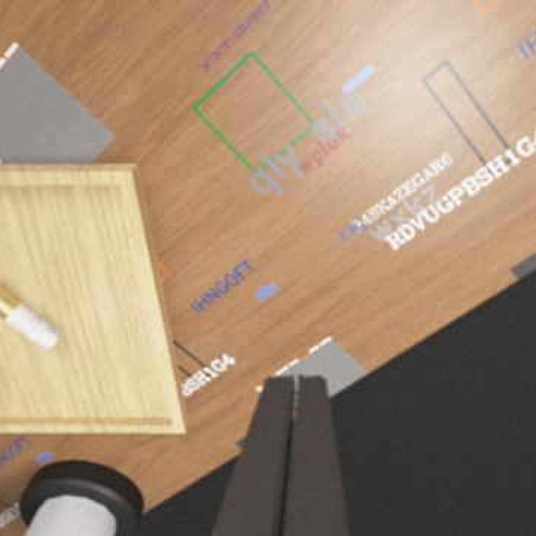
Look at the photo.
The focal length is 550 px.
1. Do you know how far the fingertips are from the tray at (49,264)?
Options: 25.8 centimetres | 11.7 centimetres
25.8 centimetres
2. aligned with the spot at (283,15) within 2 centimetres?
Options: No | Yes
No
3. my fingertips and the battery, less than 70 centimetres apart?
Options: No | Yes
Yes
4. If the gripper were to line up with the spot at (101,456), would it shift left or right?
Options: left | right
left
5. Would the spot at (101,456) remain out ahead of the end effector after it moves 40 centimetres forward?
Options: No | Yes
No
